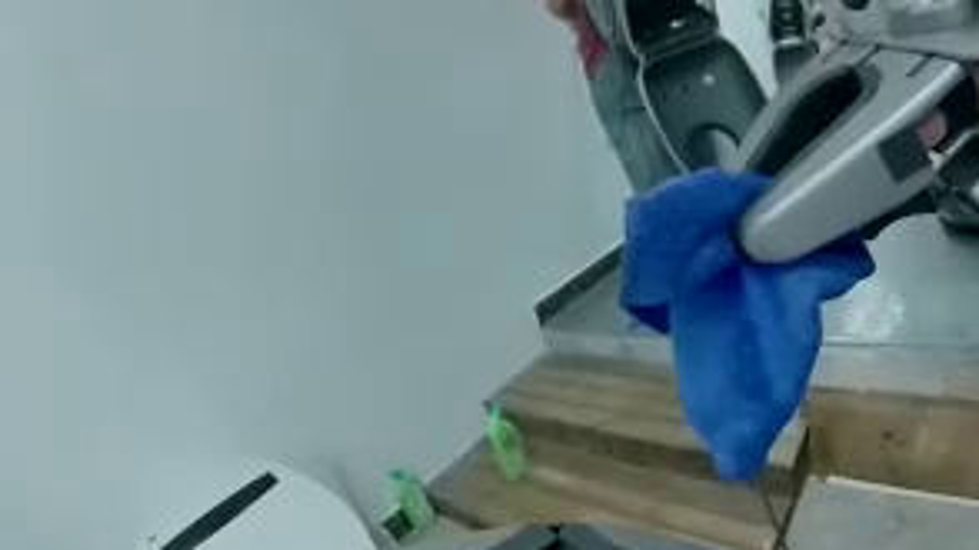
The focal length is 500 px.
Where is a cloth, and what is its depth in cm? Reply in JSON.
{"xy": [724, 308], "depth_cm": 20.2}
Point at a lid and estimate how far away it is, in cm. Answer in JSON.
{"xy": [251, 525], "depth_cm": 86.4}
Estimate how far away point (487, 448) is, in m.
1.64
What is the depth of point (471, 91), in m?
1.72
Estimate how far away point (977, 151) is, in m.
0.18
